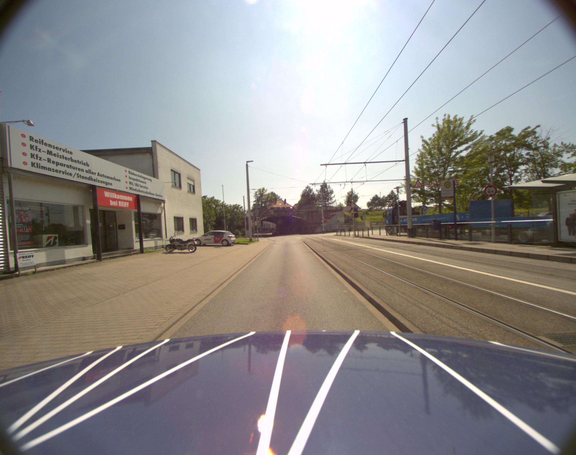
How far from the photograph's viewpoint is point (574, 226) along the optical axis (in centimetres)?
713

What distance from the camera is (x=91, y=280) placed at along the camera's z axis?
23.5ft

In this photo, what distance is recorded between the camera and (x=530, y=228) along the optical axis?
9.43 m

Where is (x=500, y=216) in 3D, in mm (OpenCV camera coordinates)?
(13043, -804, 12496)

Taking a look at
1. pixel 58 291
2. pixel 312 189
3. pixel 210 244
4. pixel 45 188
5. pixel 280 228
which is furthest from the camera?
pixel 280 228

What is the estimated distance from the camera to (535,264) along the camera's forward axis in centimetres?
620

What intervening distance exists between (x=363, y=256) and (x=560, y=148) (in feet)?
148

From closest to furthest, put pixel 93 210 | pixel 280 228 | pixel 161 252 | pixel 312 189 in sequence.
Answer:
pixel 93 210 < pixel 161 252 < pixel 312 189 < pixel 280 228

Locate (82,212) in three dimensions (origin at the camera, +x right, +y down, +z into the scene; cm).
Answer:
(-1033, -87, 1009)

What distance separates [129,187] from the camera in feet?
41.6

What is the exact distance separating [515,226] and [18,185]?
21.8 m

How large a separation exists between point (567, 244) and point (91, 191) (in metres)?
20.5

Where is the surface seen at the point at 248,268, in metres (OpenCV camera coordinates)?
(-1.79, 1.69, 8.85)

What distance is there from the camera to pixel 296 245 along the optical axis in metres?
19.4

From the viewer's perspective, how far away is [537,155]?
3229 centimetres

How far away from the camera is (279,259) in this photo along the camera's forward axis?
1116 centimetres

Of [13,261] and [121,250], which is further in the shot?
[121,250]

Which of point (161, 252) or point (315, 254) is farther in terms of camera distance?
point (161, 252)

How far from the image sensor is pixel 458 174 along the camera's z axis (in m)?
19.3

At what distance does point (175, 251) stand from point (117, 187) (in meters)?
5.08

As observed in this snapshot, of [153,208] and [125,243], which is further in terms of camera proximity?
[153,208]

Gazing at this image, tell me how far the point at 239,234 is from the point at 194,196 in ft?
77.4

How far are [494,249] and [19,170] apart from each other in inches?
733
